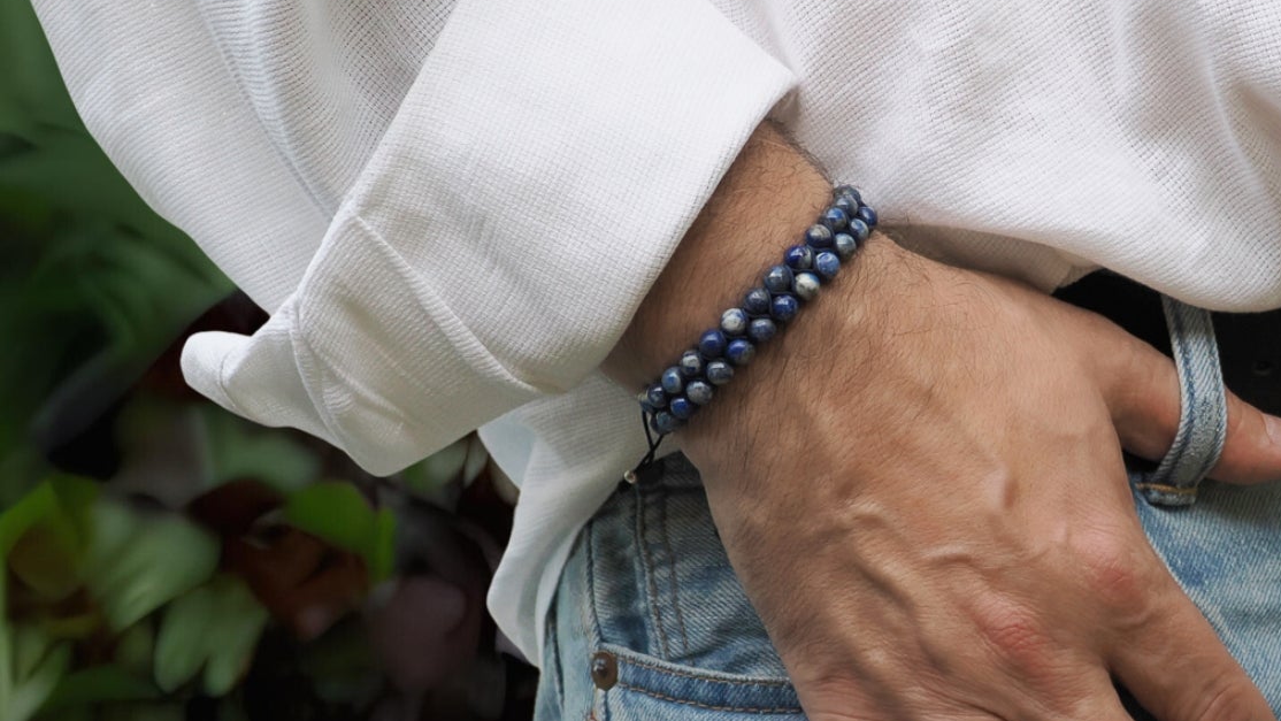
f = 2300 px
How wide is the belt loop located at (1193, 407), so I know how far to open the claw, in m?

0.011 m

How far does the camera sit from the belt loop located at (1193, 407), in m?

0.516 m

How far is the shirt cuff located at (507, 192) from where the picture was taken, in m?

0.481 m

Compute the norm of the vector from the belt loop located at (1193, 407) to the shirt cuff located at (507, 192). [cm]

15.9 cm

